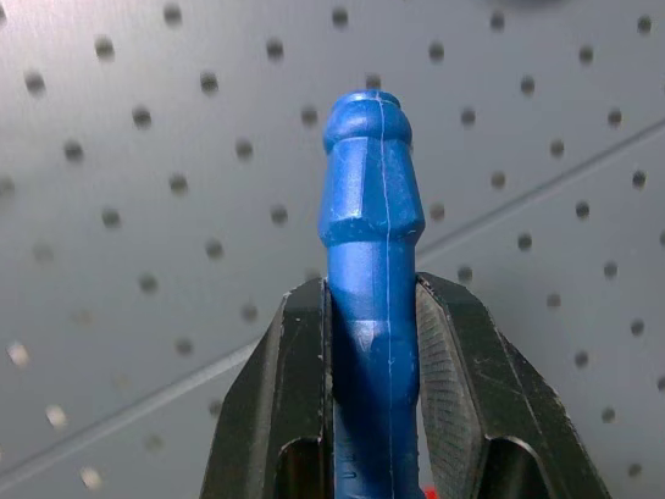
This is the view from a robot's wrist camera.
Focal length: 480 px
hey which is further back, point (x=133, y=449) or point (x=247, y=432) point (x=133, y=449)
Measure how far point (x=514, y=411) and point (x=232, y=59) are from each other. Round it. about 0.15 meters
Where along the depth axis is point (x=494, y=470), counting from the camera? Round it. about 0.06 meters
